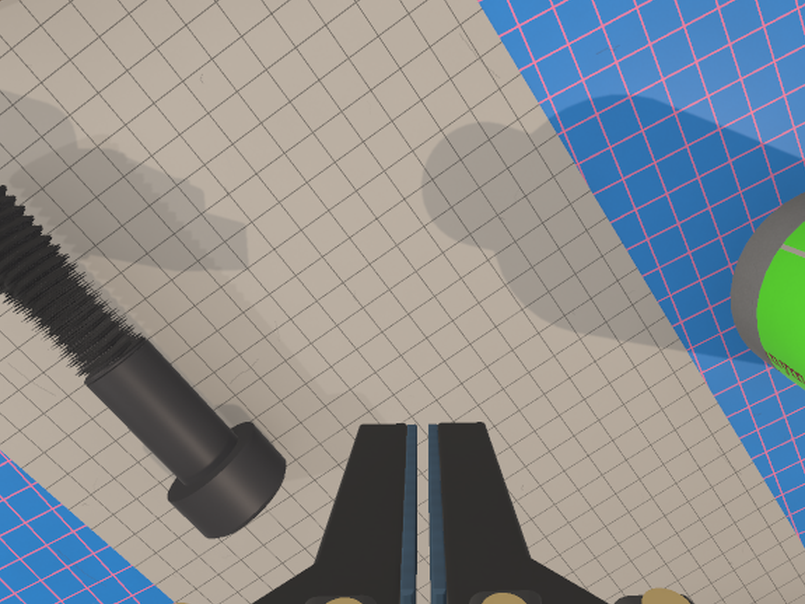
### In the photo, does the spot at (93, 520) appear to the left of the hand?
yep

### aligned with the spot at (583, 506) within 2 inches?
nope

### With a tolerance of 2 inches, is the gripper pointed at the bolt?
nope

### Determine if the end effector, advanced 4 inches along its pointing direction, would still be short of the bolt.
nope

### Robot, how far forward along the tool axis is the spot at (93, 520) from your fingertips? Give it in inches. Leave out the unit.
3.6

